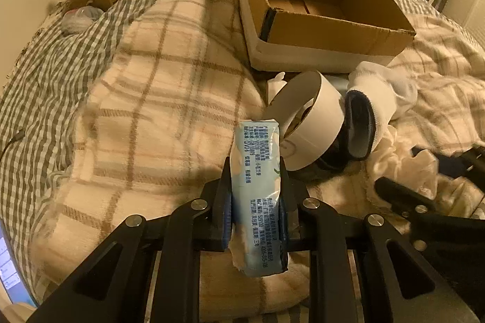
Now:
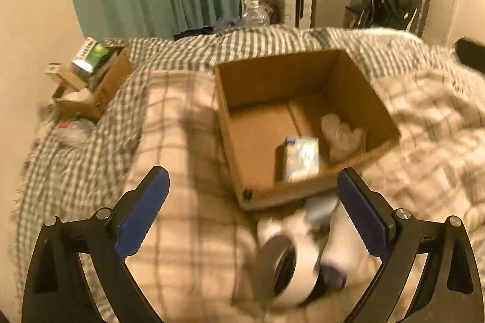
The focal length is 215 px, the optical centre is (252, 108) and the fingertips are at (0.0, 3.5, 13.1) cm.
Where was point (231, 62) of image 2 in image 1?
out of view
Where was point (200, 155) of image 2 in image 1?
[216, 17]
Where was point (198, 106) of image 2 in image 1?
out of view
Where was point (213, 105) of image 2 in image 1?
out of view
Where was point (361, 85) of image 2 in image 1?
out of view
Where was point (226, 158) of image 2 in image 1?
[242, 23]
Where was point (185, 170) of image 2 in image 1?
[199, 20]
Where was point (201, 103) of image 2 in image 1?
out of view
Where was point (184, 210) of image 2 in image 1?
[190, 50]
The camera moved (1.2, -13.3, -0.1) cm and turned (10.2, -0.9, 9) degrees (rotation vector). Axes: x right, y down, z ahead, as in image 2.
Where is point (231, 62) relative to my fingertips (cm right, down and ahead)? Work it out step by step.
In image 1: out of view, so can't triangulate
Depth by eye ≈ 29.7 cm
Right of the camera ≈ -3.0 cm
Down from the camera ≈ -6.5 cm
From the fingertips = (right, down, depth) − fingertips = (-3.0, -6.5, 29.7) − (0.0, 3.5, 13.1) = (-3.0, -10.0, 16.6) cm
Between the fingers? no
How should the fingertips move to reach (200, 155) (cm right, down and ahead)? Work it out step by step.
In image 1: (216, 17)
Lens distortion: too large to triangulate
Depth by eye ≈ 28.9 cm
Right of the camera ≈ -7.2 cm
Down from the camera ≈ 6.5 cm
From the fingertips = (right, down, depth) − fingertips = (-7.2, 6.5, 28.9) − (0.0, 3.5, 13.1) = (-7.2, 3.0, 15.8) cm
Between the fingers? no
